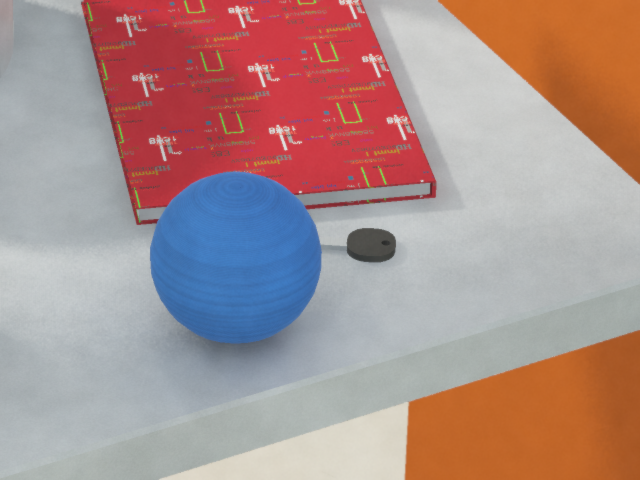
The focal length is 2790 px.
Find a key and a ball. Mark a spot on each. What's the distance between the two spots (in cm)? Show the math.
Key: at (364, 244), depth ≈ 125.4 cm
Ball: at (235, 257), depth ≈ 114.9 cm
Offset across the image ≈ 5.5 cm
Depth offset = 125.4 - 114.9 = 10.5 cm
Total distance = √(offset across the image² + depth offset²) = √(5.5² + 10.5²) = 11.9 cm
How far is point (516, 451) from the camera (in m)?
2.21
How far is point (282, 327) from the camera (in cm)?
117.7
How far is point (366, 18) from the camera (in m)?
1.41
